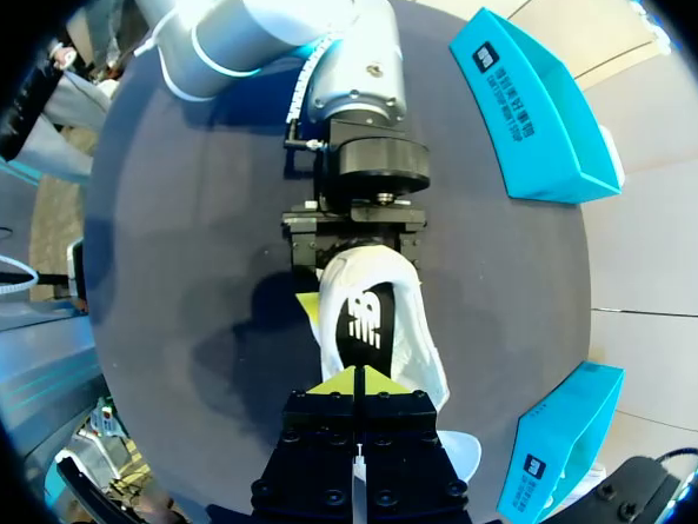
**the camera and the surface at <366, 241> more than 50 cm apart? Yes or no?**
no

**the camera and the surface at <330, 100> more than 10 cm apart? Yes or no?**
yes

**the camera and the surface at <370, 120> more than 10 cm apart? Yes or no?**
yes

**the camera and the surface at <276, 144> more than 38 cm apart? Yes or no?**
no

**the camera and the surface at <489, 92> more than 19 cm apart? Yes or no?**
yes

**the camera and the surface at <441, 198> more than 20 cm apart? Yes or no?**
yes

